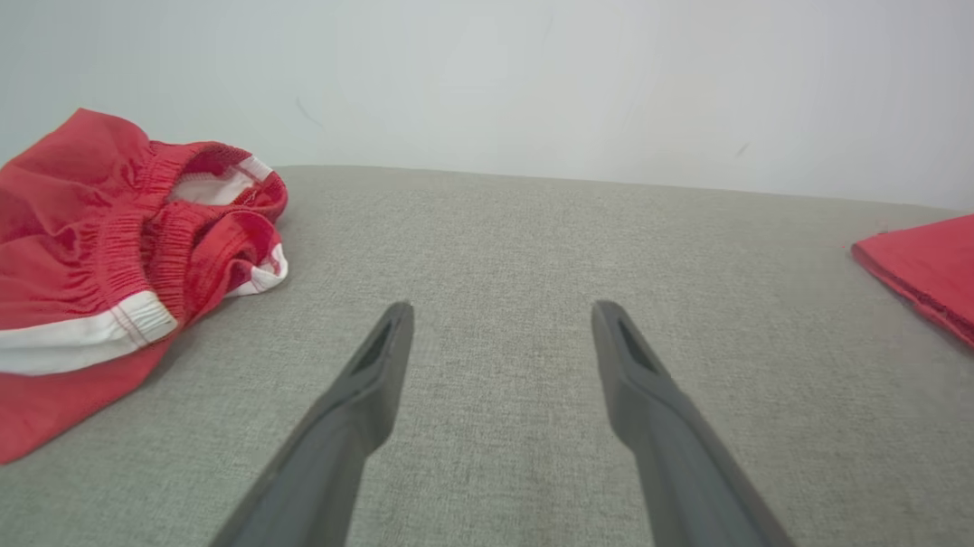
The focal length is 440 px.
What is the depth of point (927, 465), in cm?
18.1
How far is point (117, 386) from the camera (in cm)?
19.9
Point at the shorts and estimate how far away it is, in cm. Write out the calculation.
Pixel: (89, 256)
Edge pixels: (18, 156), (163, 354)
Size in the image = sqrt((163 - 18)^2 + (354 - 156)^2) = 245 px
Actual size ≈ 12.0 cm
Distance from the camera = focal length * actual size / size in the image = 440 * 12.0 / 245 = 21.6 cm
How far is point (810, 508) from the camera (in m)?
0.169
